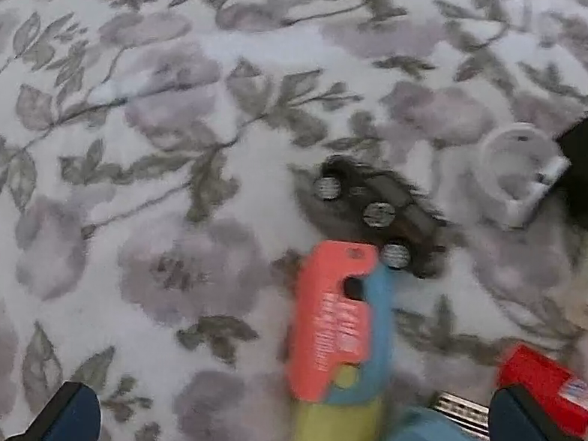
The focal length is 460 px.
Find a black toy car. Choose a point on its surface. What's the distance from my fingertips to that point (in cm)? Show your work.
Where the fingertips would meet: at (290, 375), depth ≈ 13.1 cm
Black toy car: at (395, 215), depth ≈ 19.8 cm
Ahead = object depth − fingertip depth = 19.8 − 13.1 = 6.7 cm
Right of the fingertips ≈ 4.6 cm
Down from the fingertips ≈ -5.2 cm
Total distance = √(ahead² + right² + down²) = √(6.7² + 4.6² + (-5.2)²) = 9.6 cm
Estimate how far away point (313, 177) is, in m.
0.24
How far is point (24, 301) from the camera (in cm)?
22.0
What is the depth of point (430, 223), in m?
0.19
